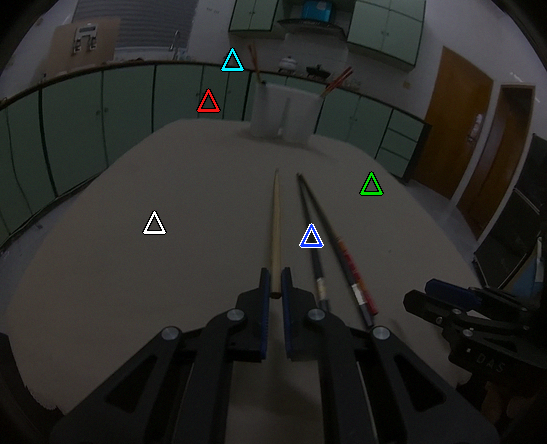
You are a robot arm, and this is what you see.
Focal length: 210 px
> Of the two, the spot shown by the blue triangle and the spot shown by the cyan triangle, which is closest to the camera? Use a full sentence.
For the spot shown by the blue triangle versus the spot shown by the cyan triangle, closer to the camera is the spot shown by the blue triangle.
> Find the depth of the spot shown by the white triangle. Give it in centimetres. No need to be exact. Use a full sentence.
From the lens, the spot shown by the white triangle is about 18 centimetres away.
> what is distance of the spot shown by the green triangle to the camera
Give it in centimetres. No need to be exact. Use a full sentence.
The z-distance from the camera to the spot shown by the green triangle is 37 centimetres.
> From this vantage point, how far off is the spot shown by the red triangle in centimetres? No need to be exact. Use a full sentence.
The distance between the lens and the spot shown by the red triangle is 168 centimetres.
